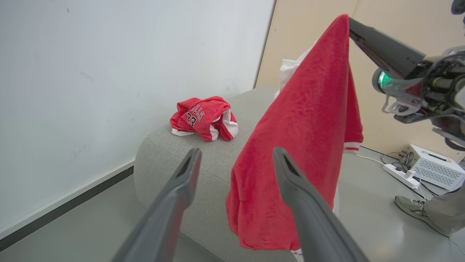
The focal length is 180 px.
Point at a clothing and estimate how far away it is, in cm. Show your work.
Location: (204, 116)
Edge pixels: (203, 99), (204, 140)
Size in the image = sqrt((204 - 203)**2 + (140 - 99)**2) = 41 px
True size ~ 10.5 cm
Depth = focal length * true size / size in the image = 180 * 10.5 / 41 = 46.1 cm
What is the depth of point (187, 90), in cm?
91.6
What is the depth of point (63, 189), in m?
0.55
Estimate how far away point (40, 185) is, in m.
0.48
